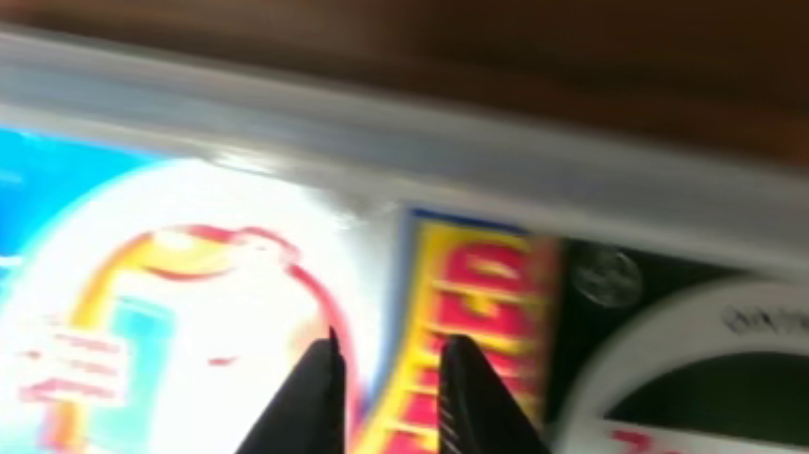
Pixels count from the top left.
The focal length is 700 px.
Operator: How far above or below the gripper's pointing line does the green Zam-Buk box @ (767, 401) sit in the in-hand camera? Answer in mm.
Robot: down 26
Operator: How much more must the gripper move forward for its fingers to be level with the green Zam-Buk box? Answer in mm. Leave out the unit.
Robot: 25
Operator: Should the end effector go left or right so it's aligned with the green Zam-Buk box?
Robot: right
